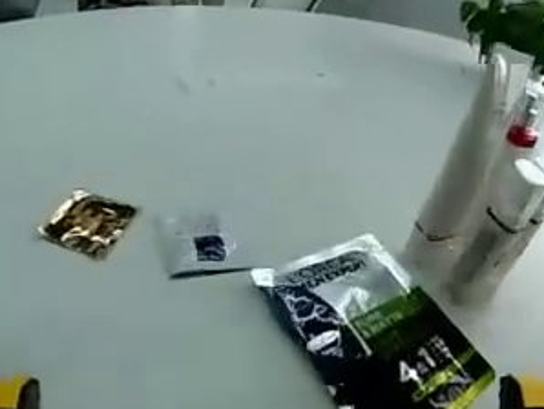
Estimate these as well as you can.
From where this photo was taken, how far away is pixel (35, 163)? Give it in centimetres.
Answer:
roughly 33.0 cm
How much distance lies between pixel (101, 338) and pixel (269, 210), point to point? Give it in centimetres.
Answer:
roughly 17.7 cm
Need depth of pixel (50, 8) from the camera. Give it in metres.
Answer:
roughly 1.650 m
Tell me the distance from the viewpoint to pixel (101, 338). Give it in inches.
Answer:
roughly 8.3 in
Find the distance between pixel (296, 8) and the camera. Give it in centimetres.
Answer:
roughly 135.5 cm
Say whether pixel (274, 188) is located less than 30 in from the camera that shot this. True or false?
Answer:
true
